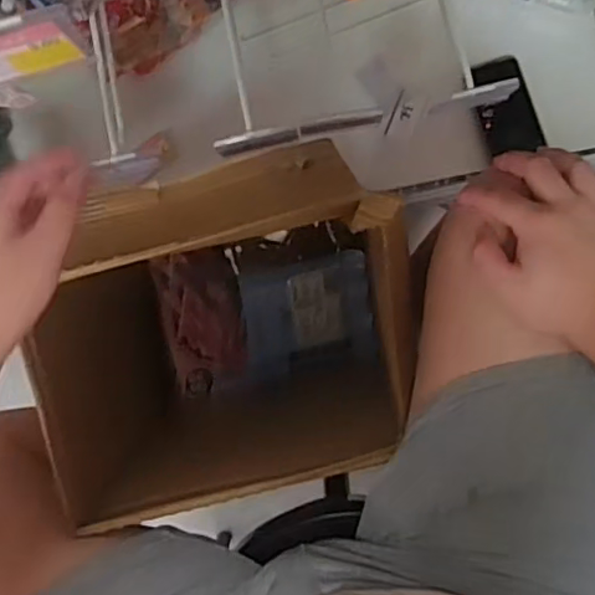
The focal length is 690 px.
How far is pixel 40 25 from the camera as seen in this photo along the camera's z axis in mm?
328

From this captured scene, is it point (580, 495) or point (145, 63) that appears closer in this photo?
point (580, 495)

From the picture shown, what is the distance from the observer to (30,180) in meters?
0.466

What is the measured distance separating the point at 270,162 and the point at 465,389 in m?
0.260

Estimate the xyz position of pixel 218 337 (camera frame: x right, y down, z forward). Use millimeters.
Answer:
(-104, 51, 916)

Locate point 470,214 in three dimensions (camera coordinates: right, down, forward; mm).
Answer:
(137, -66, 547)

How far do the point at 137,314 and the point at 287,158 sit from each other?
0.358m

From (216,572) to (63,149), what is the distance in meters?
0.692

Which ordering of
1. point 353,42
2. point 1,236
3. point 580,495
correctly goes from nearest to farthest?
1. point 1,236
2. point 580,495
3. point 353,42

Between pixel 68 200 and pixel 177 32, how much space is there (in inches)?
20.01

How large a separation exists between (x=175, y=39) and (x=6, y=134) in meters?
0.307

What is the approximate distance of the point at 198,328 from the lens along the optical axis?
90.6 centimetres

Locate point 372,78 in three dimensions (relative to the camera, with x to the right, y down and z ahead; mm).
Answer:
(106, -312, 970)

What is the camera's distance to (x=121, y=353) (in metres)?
0.864

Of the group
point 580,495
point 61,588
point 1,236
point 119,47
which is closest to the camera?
point 1,236

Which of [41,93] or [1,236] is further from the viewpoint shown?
[41,93]

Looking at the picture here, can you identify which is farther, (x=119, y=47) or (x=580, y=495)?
(x=119, y=47)

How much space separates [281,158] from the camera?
0.614m

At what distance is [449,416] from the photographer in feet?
1.770

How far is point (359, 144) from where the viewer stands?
1.001 meters

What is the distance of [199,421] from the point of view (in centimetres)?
93.2

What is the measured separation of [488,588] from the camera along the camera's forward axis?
0.499m

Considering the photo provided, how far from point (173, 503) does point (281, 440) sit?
1.196ft
